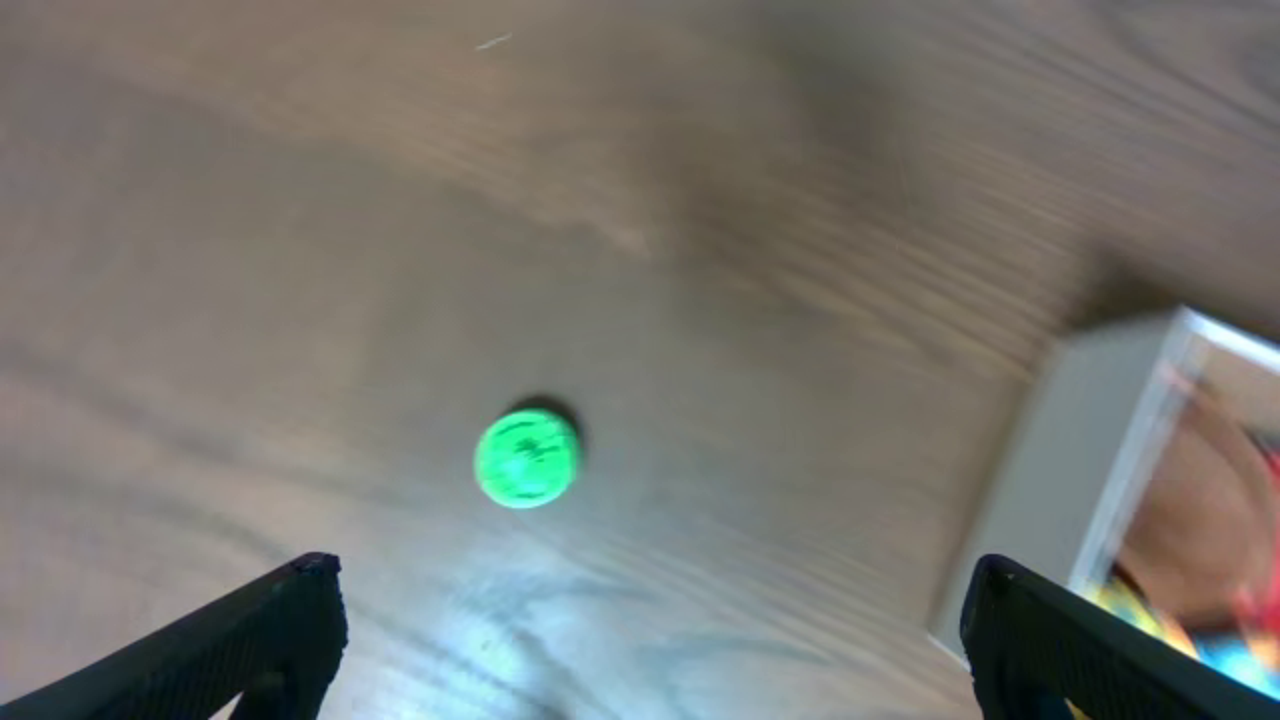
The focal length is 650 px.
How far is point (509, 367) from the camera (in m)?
0.380
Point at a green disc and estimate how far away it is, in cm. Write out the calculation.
Position in the image: (527, 451)
Endpoints: (475, 459), (579, 459)
Span in the image = 579 − 475 = 104 px
Real span ≈ 5.6 cm
Distance = focal length × real span ÷ span in the image = 650 × 5.6 ÷ 104 = 35.0 cm
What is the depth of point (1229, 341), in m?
0.281
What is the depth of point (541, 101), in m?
0.396
